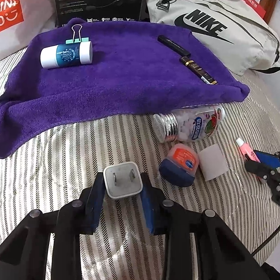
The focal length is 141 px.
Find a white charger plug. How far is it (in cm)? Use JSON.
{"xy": [122, 181], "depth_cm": 10.1}
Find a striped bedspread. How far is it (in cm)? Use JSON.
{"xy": [43, 165], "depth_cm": 12.9}
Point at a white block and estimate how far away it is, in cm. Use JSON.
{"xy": [214, 163], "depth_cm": 11.4}
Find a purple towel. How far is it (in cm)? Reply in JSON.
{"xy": [112, 77], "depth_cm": 17.5}
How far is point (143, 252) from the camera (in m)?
0.099
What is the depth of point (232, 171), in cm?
13.7
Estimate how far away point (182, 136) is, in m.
0.129
